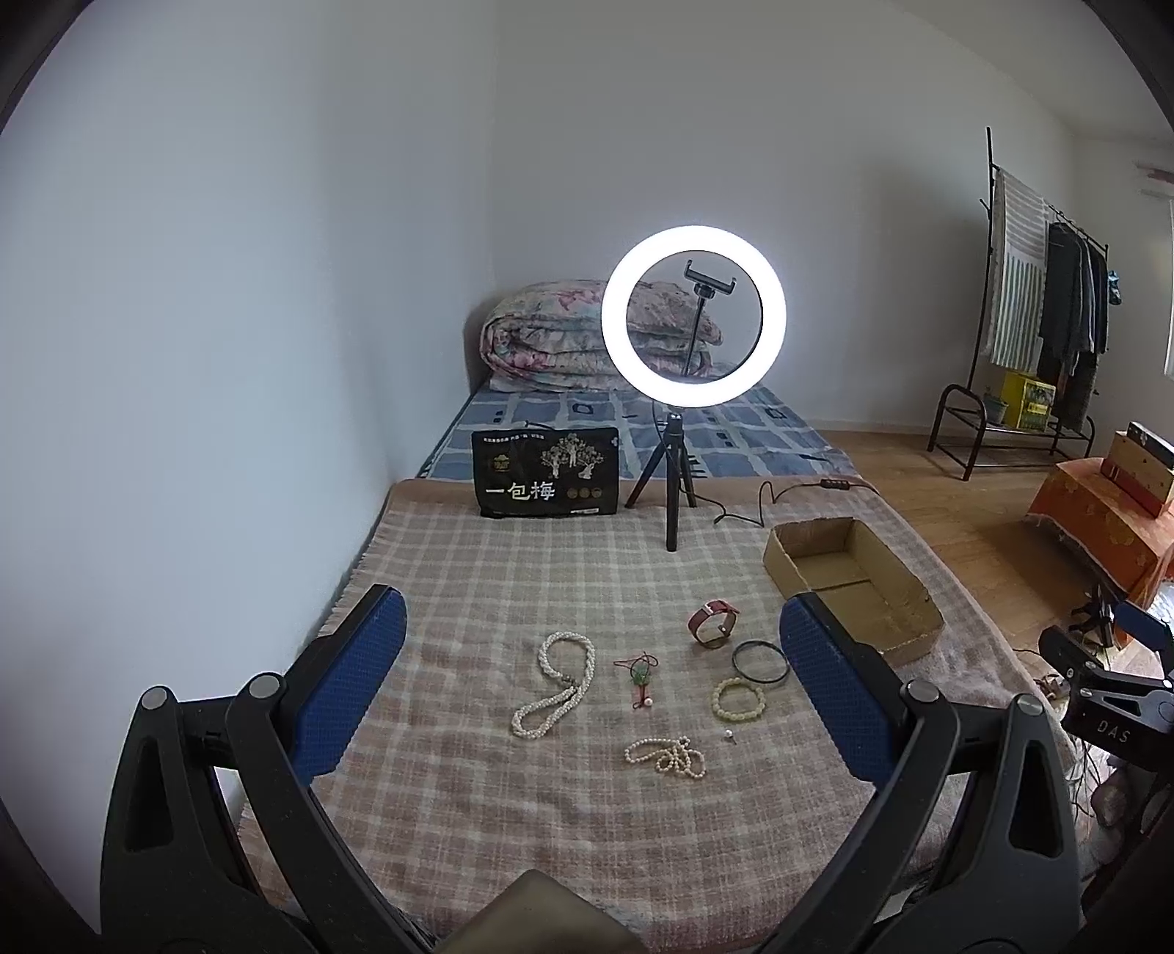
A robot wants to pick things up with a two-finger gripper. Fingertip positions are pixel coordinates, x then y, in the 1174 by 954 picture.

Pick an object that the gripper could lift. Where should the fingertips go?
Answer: [[688, 613], [715, 642]]

